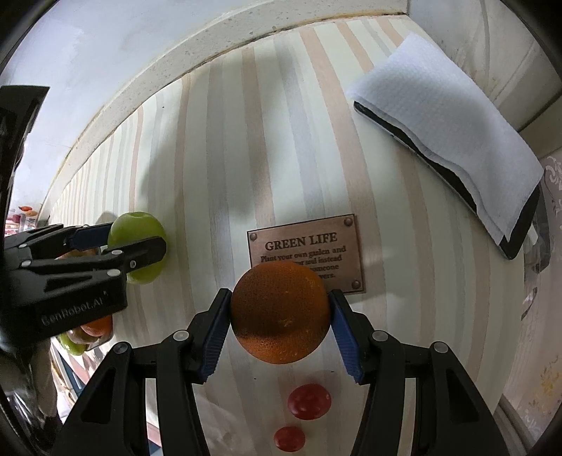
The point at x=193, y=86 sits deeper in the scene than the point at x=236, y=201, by 0.025 m.
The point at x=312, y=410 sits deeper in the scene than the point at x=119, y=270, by 0.031 m.
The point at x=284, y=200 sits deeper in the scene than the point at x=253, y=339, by 0.051 m.
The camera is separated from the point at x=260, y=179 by 0.149 m.
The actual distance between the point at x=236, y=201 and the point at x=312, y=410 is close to 0.157 m.
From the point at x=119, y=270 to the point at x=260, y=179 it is 0.108 m.
